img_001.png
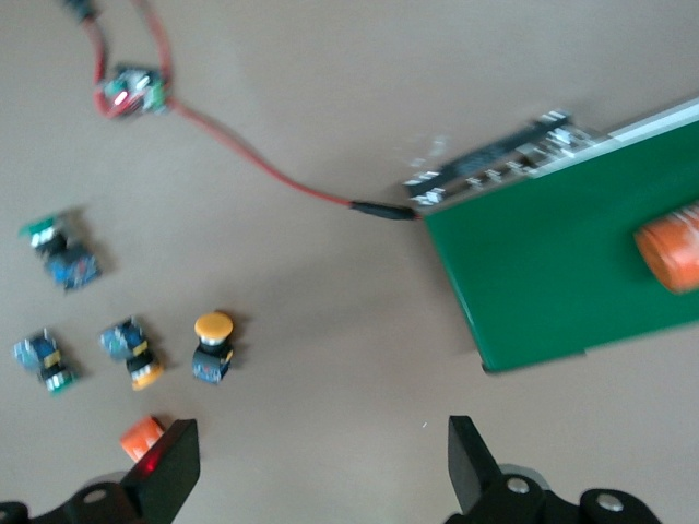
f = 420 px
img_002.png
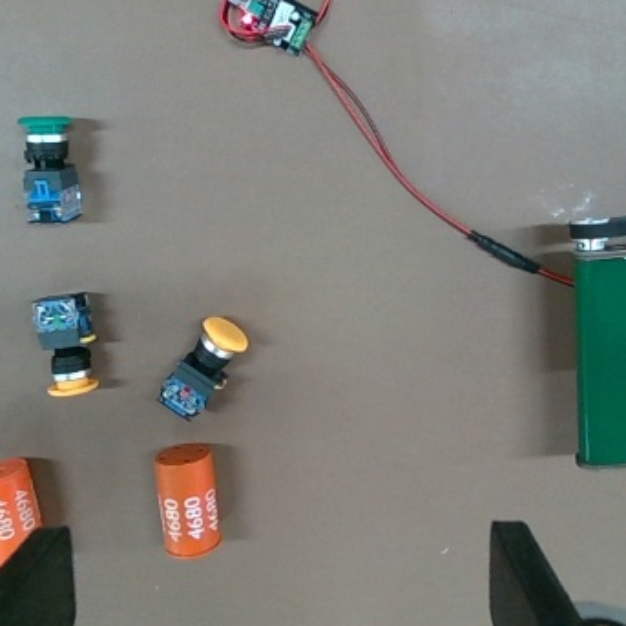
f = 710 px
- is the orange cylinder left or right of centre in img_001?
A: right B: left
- A: right
